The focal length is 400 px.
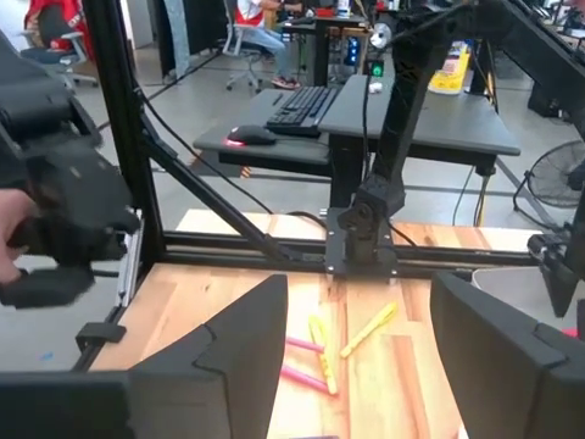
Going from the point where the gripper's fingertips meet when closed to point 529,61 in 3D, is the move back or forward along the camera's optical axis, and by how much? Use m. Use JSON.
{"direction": "forward", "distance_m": 0.293}

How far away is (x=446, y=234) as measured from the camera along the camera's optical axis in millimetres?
793

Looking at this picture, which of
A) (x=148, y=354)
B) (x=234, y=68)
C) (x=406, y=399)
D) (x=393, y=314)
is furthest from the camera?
(x=234, y=68)

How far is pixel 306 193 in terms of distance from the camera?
2684 mm

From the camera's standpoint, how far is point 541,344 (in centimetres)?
6.3

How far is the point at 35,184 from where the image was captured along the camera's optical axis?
32.3cm

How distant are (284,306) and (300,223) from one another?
2.377 feet

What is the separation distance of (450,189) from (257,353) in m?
2.996

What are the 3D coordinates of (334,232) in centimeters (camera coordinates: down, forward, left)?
(2.4, 74.4, -8.1)

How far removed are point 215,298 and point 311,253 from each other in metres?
0.192

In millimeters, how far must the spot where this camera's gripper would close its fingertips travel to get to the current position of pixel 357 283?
575

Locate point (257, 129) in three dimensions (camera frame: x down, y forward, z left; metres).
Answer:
(-0.232, 1.038, 0.088)

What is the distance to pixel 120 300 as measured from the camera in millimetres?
625

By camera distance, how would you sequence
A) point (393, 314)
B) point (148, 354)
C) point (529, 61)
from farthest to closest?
1. point (393, 314)
2. point (148, 354)
3. point (529, 61)

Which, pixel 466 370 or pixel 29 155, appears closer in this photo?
pixel 466 370

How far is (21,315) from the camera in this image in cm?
173.0

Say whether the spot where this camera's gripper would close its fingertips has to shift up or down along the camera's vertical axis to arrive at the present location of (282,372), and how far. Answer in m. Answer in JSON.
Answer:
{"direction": "down", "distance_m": 0.179}

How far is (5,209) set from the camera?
32.7 centimetres

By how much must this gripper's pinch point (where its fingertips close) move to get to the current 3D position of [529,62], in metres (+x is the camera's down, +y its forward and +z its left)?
(-0.187, 0.293, -0.234)

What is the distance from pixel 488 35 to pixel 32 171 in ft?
1.497

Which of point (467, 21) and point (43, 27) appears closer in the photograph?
point (467, 21)

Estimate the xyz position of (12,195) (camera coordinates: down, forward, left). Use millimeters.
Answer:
(-19, 331, 222)

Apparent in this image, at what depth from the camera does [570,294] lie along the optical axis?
0.471 m

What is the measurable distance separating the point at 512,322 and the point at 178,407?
0.061m

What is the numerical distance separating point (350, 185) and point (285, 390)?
1.875ft

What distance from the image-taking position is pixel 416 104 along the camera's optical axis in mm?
507

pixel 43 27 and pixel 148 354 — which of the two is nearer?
pixel 148 354
